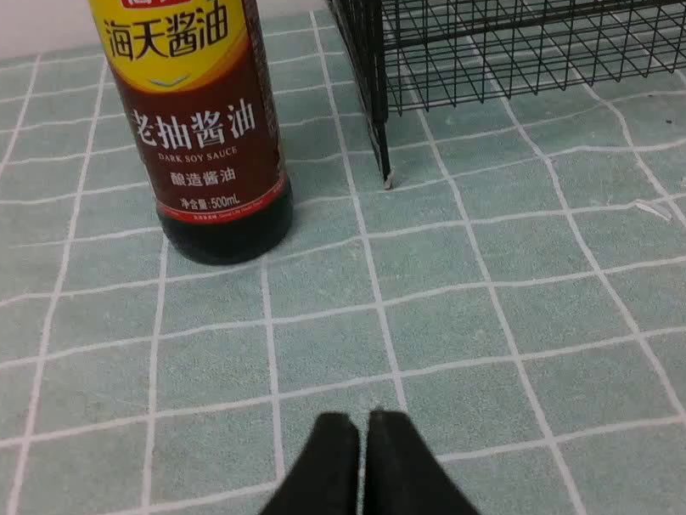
> What is the depth value of the soy sauce bottle at 197,131?
A: 45.9 centimeters
B: 71.5 centimeters
C: 29.5 centimeters
D: 19.0 centimeters
C: 29.5 centimeters
> What is the depth value of pixel 80,124?
A: 45.3 centimeters
B: 181.9 centimeters
C: 90.8 centimeters
A: 45.3 centimeters
> What is the depth value of pixel 463,385?
A: 28.4 centimeters
B: 13.4 centimeters
A: 28.4 centimeters
> What is the depth value of pixel 323,491?
A: 1.9 centimeters
B: 8.8 centimeters
C: 19.1 centimeters
D: 4.1 centimeters
B: 8.8 centimeters
> What is the depth value of pixel 509,367?
A: 9.7 centimeters
B: 28.8 centimeters
C: 16.7 centimeters
B: 28.8 centimeters
> What is the depth value of pixel 392,513?
A: 8.5 centimeters
B: 4.8 centimeters
A: 8.5 centimeters
> How far back from the lens is pixel 466,373?
A: 48.7 centimeters
B: 28.8 centimeters
B: 28.8 centimeters
